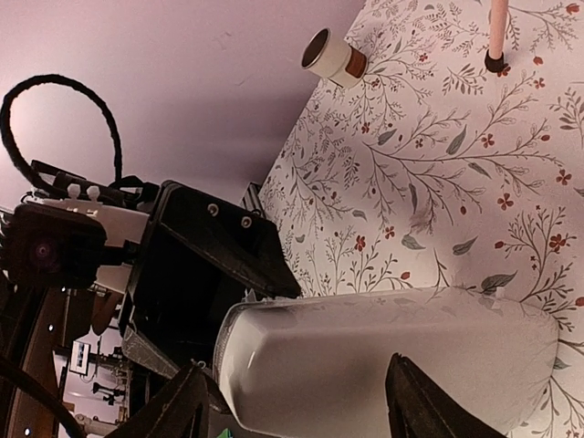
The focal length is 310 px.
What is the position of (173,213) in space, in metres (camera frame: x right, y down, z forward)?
(-0.057, -0.002, 0.142)

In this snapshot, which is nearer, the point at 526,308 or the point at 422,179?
the point at 526,308

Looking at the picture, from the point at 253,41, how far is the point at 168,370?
0.628 m

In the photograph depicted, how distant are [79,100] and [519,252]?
763 millimetres

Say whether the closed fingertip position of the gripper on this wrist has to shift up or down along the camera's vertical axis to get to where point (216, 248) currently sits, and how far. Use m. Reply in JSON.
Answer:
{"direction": "up", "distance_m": 0.039}

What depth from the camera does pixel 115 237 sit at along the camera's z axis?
150 mm

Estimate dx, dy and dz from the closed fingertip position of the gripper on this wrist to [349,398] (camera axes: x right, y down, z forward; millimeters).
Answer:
(18, 10, 0)

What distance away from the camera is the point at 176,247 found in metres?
0.156

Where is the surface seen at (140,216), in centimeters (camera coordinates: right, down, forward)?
(-8.8, 0.0, 16.3)

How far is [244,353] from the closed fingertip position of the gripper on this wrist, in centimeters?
1.9

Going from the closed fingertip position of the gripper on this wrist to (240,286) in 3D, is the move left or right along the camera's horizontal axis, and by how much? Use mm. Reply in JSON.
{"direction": "left", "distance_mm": 33}

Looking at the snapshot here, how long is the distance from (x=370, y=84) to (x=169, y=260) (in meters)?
0.395

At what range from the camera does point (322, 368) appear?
0.303ft

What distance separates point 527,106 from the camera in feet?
0.676

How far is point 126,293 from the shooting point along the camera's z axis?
0.525 feet

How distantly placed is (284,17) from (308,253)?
0.486 metres

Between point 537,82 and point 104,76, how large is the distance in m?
0.708

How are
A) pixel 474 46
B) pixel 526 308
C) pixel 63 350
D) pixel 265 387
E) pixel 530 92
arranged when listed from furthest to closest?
pixel 63 350
pixel 474 46
pixel 530 92
pixel 526 308
pixel 265 387

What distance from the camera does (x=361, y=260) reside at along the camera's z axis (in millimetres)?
348

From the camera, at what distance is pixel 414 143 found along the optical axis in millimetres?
323

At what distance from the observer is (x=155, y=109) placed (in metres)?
0.594

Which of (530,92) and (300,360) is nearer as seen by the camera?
(300,360)

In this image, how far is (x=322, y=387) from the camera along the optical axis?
9.2cm

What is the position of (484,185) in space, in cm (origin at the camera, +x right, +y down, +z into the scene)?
(16.7, -2.7, 23.5)

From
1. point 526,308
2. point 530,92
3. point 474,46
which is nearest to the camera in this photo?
point 526,308

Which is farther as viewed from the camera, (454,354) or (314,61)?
(314,61)

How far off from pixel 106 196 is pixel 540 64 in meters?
0.384
